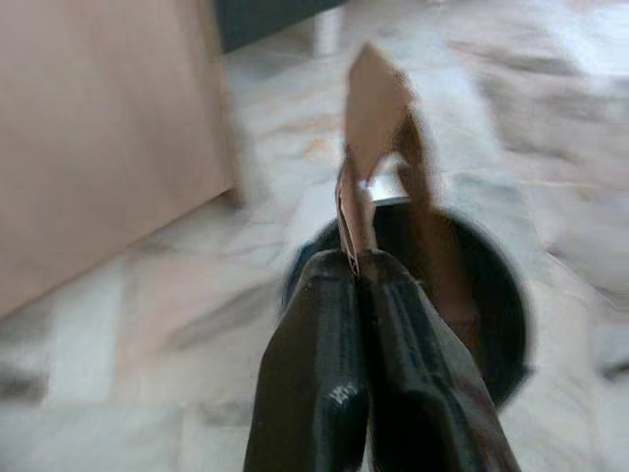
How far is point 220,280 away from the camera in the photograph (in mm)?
783

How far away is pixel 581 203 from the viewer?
0.885m

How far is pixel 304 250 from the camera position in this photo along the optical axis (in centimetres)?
51.0

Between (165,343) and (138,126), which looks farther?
(165,343)

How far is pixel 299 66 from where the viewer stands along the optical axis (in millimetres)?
966

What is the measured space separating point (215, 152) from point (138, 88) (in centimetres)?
20.4

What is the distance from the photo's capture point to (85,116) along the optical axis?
0.438m

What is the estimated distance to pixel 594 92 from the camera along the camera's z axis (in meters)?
1.013

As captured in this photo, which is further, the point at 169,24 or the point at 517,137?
the point at 517,137

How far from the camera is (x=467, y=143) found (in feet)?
3.010

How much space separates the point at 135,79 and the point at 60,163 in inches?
5.32

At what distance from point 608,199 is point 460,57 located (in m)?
0.487

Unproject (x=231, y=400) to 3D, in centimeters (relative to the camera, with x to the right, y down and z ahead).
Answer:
(-14.6, 28.4, 68.6)

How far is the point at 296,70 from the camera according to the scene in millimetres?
961

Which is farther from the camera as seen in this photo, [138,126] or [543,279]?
[543,279]

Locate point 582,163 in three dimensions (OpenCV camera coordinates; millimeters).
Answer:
(614, -165, 923)

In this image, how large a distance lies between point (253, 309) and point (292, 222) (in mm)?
190

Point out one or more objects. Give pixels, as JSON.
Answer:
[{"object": "bin", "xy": [497, 296]}, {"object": "cardboard", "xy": [378, 147]}]
